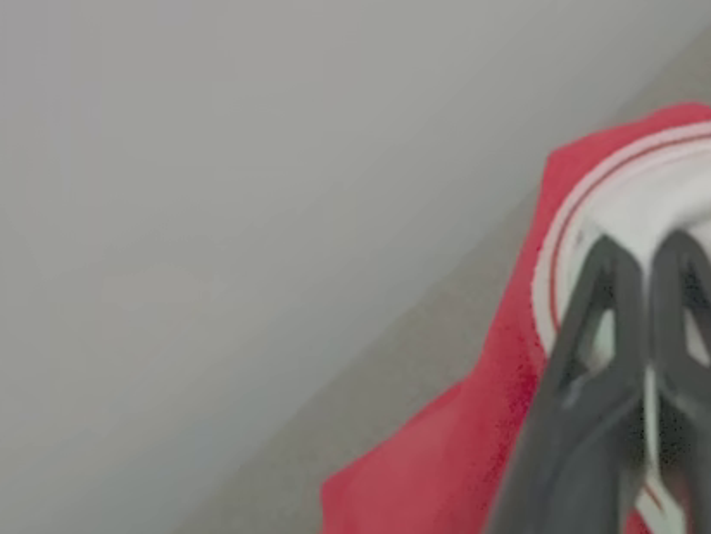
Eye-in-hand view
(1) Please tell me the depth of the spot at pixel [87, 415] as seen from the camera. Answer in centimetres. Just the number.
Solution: 56.6
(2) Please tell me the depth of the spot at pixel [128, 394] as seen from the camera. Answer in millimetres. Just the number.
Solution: 568
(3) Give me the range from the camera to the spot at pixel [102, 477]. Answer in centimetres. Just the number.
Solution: 59.5
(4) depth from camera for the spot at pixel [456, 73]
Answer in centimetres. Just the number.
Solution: 51.9
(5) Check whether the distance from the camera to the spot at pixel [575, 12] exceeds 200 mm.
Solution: Yes
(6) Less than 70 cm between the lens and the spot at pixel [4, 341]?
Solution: Yes
